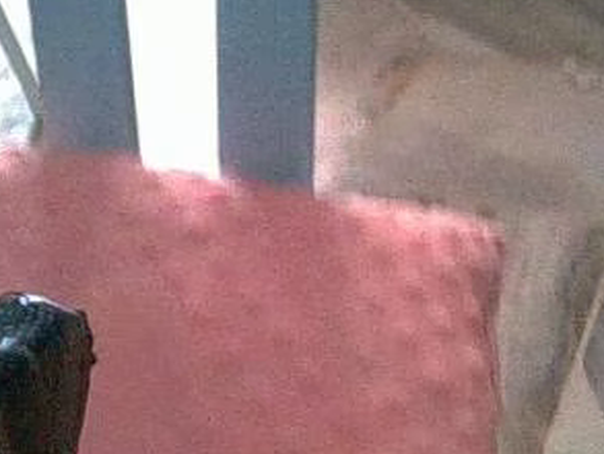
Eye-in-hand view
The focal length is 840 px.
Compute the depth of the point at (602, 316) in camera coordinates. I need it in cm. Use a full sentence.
From the viewpoint of this photo, the point at (602, 316) is 75.0 cm away.
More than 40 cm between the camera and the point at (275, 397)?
no
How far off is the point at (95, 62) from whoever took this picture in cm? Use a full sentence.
In camera coordinates, the point at (95, 62) has a depth of 38.4 cm.
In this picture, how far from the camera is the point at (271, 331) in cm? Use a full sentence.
The camera is separated from the point at (271, 331) by 27.6 cm.
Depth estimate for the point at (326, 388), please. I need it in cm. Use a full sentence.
The camera's distance to the point at (326, 388) comes out to 26.0 cm.
